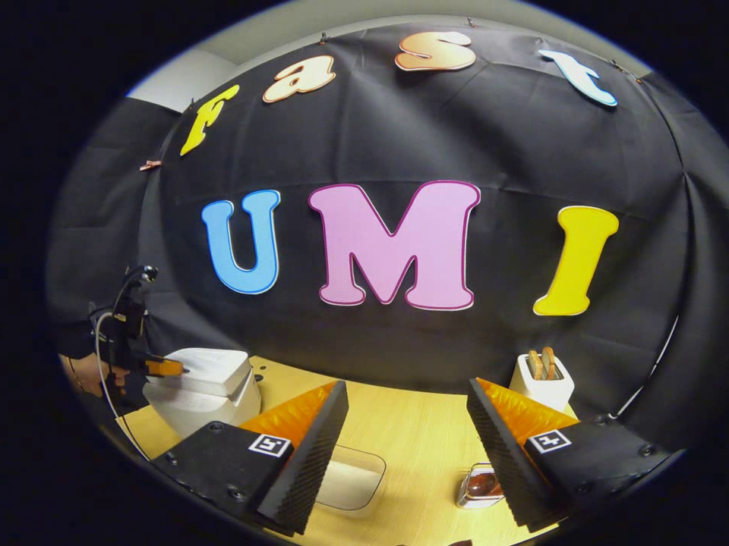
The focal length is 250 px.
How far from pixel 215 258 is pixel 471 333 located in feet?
2.497

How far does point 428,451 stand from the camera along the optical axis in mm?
388

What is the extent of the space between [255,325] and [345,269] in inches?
16.04

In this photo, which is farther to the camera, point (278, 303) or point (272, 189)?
point (278, 303)

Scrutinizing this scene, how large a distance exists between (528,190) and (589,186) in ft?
0.544

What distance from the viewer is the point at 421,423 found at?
49.7 centimetres

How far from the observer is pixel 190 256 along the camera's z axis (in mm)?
696

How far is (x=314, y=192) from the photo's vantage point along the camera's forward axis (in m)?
0.517

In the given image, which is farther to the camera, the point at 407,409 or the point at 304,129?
the point at 407,409

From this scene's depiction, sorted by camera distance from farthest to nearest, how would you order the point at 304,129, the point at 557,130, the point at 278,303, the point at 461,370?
the point at 278,303
the point at 461,370
the point at 304,129
the point at 557,130

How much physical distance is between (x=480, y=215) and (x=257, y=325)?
718 mm

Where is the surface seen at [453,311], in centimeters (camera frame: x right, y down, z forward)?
(20.0, 9.8, 51.5)

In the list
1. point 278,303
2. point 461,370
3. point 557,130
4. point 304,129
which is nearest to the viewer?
point 557,130

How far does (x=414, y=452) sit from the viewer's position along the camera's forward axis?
0.391 meters

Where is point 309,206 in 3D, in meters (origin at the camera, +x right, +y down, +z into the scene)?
(-0.129, -0.172, 0.530)

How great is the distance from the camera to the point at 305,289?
0.601 meters

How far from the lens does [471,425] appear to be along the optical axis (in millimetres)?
456

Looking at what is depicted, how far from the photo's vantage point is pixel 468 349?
21.22 inches

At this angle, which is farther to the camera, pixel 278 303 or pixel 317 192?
pixel 278 303

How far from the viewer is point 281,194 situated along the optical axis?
0.541 meters

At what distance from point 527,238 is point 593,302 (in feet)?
0.910

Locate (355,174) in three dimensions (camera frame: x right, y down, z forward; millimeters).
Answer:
(-25, -241, 485)

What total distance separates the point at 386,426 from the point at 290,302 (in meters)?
0.446
